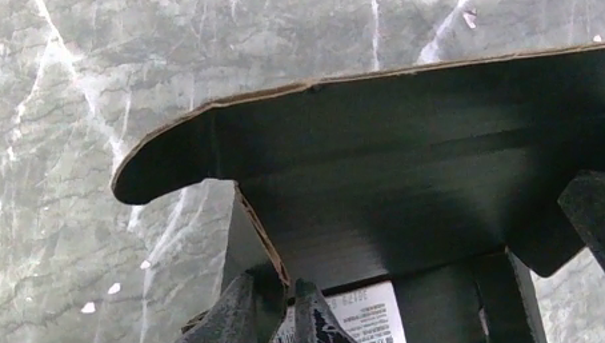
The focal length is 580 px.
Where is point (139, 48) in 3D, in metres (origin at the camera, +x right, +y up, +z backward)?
(-0.062, 0.046, -0.223)

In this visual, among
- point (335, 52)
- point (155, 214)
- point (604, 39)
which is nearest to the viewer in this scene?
point (155, 214)

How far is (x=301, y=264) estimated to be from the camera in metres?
0.167

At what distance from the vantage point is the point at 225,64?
0.233 metres

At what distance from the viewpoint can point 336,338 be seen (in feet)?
0.327

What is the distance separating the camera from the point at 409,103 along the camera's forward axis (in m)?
0.117

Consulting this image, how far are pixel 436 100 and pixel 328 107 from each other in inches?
0.97

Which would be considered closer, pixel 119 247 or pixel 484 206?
pixel 484 206

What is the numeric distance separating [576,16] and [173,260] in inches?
9.24

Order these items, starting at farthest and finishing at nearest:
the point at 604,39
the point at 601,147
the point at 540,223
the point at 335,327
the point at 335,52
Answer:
the point at 604,39, the point at 335,52, the point at 540,223, the point at 601,147, the point at 335,327

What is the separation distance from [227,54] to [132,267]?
0.299ft

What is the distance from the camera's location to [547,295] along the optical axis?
257mm

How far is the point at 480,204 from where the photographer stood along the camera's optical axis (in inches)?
6.65

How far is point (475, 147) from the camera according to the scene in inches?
5.53

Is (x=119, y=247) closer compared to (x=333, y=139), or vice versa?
(x=333, y=139)

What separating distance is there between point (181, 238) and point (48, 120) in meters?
0.063

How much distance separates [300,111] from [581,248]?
0.403 ft

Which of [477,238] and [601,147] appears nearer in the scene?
[601,147]

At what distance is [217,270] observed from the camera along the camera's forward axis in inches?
8.42

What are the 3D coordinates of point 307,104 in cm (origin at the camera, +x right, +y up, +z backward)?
(0.1, 1.2, -10.8)

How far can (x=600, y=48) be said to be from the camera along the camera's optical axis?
126mm

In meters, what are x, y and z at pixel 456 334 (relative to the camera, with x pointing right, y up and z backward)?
(0.063, -0.067, -0.230)

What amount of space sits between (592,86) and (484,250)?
84mm
